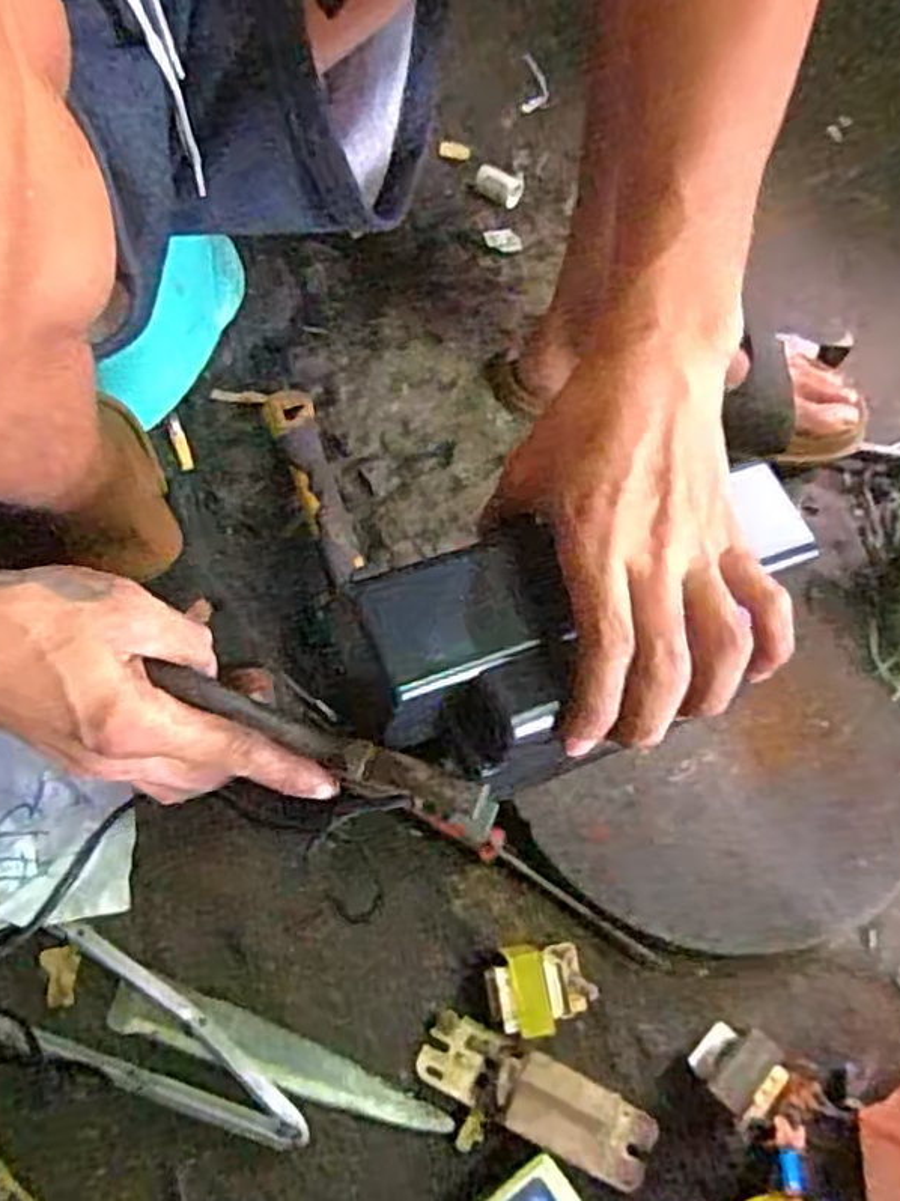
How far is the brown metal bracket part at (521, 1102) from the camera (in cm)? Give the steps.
Edges: (421, 1044), (646, 1163)
True size ≈ 13.3 cm
Size in pixels = sqrt((646 - 421)^2 + (1163 - 1044)^2) = 255 px
Focal length ≈ 960 px
Depth = focal length * true size / size in pixels = 960 * 13.3 / 255 = 50.1 cm
